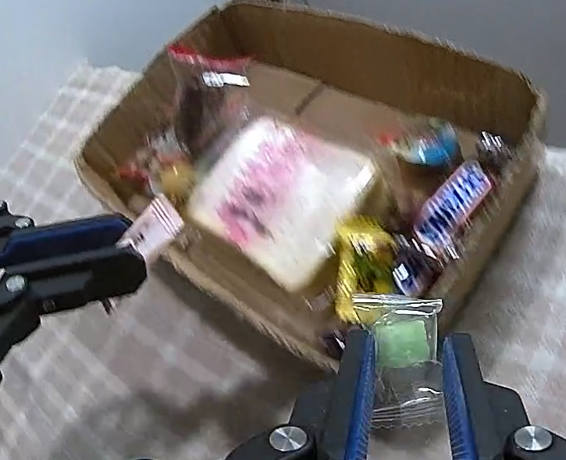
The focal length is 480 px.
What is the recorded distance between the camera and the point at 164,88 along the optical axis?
343mm

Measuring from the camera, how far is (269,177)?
0.838 feet

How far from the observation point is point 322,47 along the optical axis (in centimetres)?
30.6

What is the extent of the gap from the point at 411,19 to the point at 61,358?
71.4 centimetres

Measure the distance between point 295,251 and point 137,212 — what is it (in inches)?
6.35

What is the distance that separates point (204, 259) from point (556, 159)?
0.713 feet

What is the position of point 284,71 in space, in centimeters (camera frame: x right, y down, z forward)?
(-0.2, -12.0, 35.6)

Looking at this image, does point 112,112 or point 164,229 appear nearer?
point 164,229

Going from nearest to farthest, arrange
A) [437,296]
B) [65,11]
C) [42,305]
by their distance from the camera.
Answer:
[42,305] < [437,296] < [65,11]

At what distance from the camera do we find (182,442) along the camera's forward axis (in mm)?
250

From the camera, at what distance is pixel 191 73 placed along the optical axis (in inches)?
10.93

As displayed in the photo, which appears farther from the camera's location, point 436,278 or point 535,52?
point 535,52

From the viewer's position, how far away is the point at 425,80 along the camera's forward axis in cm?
26.2

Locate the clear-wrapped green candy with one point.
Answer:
(404, 356)

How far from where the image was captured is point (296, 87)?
0.34m

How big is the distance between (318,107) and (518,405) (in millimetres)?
272

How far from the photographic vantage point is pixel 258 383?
0.822 feet

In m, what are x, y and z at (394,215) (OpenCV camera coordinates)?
(0.054, -0.007, 0.229)
